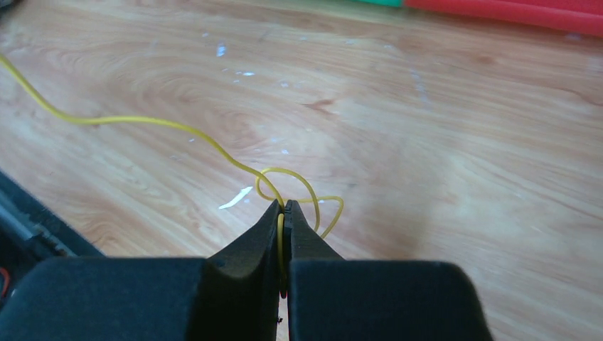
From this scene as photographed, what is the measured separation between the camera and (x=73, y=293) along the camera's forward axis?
3.1 centimetres

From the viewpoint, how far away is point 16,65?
42.6cm

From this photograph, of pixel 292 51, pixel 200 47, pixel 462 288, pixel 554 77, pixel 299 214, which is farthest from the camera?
pixel 200 47

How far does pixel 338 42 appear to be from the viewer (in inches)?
9.17

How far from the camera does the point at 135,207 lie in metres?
0.293

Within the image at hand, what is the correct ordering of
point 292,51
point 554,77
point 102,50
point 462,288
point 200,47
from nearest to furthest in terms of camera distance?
point 462,288 < point 554,77 < point 292,51 < point 200,47 < point 102,50

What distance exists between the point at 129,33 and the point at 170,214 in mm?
214

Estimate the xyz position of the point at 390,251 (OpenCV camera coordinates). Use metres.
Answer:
(0.059, 0.054, 0.196)

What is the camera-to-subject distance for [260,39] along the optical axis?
263mm

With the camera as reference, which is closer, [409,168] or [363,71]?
[409,168]

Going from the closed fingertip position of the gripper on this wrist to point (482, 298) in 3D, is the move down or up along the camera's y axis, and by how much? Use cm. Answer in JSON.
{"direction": "down", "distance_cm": 5.5}

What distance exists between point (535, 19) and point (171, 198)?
0.288 metres

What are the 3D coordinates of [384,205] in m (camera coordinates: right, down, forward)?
(0.057, 0.025, 0.202)

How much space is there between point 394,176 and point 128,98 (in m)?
0.282

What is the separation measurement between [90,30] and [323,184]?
0.355 metres

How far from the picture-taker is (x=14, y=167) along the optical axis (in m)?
0.391

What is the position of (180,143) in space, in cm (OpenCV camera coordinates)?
(-11.0, -2.4, 28.2)

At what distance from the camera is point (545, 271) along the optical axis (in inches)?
6.45

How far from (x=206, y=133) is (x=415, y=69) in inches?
6.98

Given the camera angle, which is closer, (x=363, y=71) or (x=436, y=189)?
(x=436, y=189)

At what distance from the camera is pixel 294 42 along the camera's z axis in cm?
24.9

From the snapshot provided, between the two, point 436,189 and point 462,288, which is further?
point 436,189

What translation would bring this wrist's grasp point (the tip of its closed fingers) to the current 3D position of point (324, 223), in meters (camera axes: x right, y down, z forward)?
(0.024, 0.019, 0.067)

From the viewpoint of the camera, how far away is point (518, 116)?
0.589ft

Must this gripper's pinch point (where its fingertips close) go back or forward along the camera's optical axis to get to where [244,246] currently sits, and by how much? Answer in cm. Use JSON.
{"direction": "back", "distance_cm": 6.0}

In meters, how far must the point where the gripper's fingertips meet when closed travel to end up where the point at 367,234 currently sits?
0.079

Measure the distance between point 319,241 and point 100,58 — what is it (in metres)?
0.380
